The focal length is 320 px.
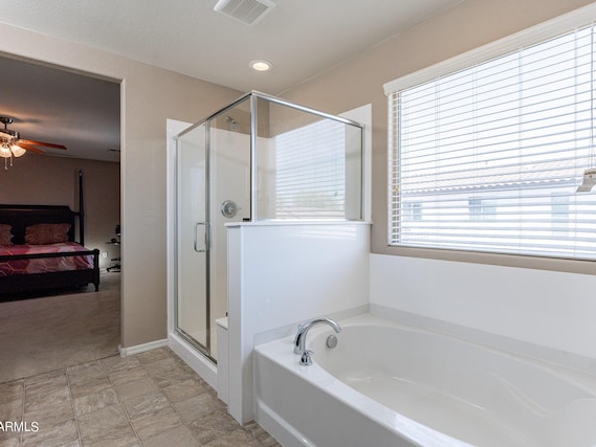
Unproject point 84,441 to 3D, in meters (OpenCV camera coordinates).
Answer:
(-1.09, 1.11, 1.64)

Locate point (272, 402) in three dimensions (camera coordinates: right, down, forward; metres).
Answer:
(-0.13, 0.95, 1.70)

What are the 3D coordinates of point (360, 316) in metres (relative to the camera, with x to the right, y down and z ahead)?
(0.46, 0.68, 2.34)

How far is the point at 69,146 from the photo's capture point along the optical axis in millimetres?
5670

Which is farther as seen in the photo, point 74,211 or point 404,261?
point 74,211

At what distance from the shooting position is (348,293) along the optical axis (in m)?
2.30

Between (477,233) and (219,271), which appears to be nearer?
(477,233)

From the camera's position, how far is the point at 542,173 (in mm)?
1642

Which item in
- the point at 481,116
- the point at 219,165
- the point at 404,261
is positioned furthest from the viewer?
the point at 219,165

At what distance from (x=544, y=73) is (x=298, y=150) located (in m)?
1.52

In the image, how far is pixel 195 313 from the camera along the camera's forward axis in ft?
8.84

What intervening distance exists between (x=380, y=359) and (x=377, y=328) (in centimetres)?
20

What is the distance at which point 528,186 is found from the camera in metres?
1.69

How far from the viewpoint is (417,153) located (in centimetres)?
218

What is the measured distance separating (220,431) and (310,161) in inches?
72.9

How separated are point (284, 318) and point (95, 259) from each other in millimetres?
4469

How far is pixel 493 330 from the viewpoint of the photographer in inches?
70.3

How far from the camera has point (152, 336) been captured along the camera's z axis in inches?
109

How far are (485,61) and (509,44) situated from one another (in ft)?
0.43

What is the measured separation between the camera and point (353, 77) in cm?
258

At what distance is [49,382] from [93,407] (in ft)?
1.86

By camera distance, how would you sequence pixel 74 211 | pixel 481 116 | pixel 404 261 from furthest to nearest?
pixel 74 211 > pixel 404 261 > pixel 481 116

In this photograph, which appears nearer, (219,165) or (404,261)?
(404,261)
